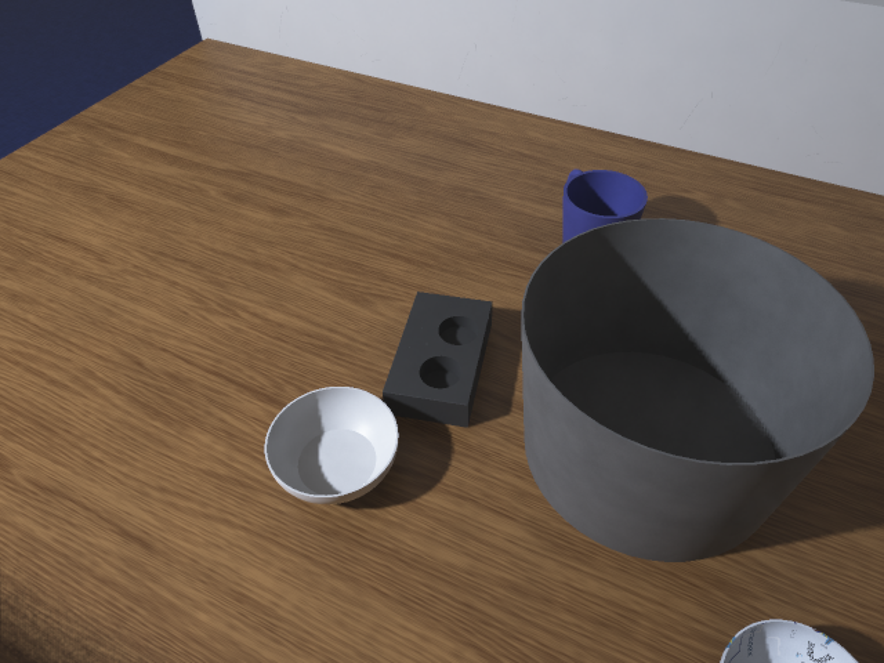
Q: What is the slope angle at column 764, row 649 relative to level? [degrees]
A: Roughly 49°.
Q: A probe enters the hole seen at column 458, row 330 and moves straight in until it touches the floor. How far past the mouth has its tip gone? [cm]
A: Roughly 1.4 centimeters.
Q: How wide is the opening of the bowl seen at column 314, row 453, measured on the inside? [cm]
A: Roughly 10.2 centimeters.
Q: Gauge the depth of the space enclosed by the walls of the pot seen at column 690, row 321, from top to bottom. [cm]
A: Roughly 14.5 centimeters.
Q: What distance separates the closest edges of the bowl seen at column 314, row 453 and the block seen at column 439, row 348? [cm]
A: Roughly 1.0 centimeters.
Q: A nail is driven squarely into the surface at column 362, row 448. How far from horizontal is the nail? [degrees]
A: Roughly 90°.
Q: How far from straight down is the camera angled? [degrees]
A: Roughly 44°.
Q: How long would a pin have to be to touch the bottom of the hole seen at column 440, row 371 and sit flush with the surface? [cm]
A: Roughly 2.0 centimeters.
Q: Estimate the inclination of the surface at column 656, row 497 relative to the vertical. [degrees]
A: Roughly 5°.
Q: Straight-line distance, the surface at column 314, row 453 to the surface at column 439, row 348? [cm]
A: Roughly 14.2 centimeters.
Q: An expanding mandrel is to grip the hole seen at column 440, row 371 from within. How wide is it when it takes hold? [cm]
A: Roughly 3.7 centimeters.
